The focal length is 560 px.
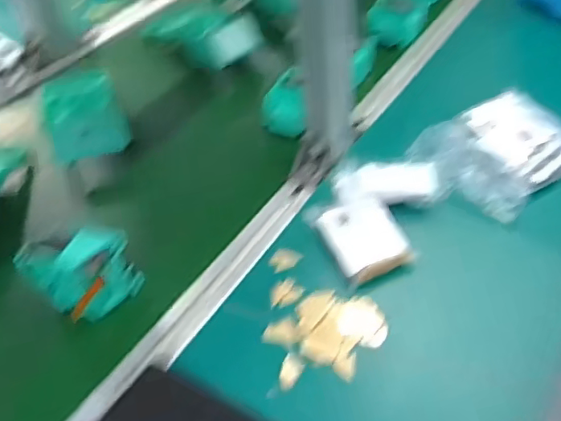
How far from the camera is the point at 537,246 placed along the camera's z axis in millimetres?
561

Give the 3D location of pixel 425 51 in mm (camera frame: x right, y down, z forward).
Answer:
(217, -237, 806)

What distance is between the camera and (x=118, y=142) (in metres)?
0.687

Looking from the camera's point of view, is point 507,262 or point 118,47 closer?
point 507,262

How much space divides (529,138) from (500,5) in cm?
43.9

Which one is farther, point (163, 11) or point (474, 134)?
point (163, 11)

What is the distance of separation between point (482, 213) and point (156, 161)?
1.273 feet

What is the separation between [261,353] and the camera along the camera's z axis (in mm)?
501

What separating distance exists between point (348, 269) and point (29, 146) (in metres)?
0.401

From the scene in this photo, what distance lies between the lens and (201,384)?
48.7 centimetres

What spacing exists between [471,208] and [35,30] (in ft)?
2.077

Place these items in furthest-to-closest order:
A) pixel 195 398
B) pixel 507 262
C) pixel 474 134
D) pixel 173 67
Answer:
pixel 173 67
pixel 474 134
pixel 507 262
pixel 195 398

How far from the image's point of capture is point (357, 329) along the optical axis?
0.506m

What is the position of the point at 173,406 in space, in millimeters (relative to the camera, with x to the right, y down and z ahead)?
(-82, 156, 472)

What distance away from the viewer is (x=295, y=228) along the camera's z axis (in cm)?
58.5

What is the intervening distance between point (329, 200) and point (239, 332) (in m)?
0.168

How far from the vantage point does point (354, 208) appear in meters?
0.578

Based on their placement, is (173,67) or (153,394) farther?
(173,67)

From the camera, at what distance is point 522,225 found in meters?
0.568

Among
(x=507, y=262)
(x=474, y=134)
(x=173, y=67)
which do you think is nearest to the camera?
(x=507, y=262)

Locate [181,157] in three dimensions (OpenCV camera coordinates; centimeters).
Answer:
(-11.2, -6.3, 68.8)

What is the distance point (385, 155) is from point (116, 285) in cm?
31.5

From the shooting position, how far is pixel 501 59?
97.6 cm
